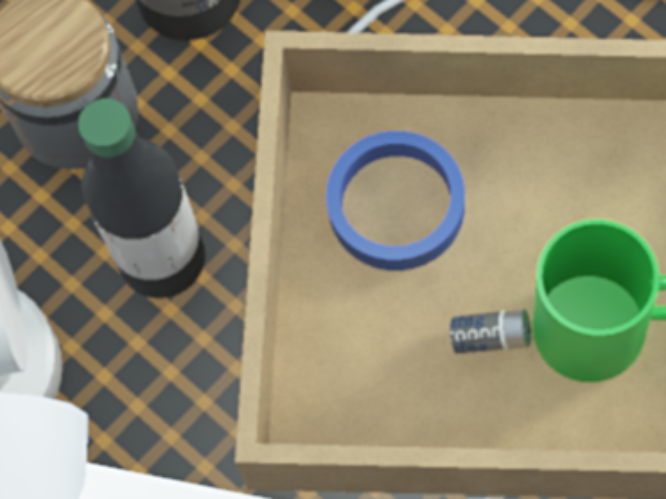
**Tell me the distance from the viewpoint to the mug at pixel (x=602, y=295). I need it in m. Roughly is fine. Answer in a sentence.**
In this image, the depth of the mug at pixel (x=602, y=295) is roughly 1.4 m.

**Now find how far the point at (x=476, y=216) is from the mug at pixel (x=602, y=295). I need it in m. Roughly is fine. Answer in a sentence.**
Between the mug at pixel (x=602, y=295) and the point at (x=476, y=216), the distance is 0.1 m.

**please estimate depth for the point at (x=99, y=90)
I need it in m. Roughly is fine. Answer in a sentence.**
The point at (x=99, y=90) sits 1.3 m from the camera.

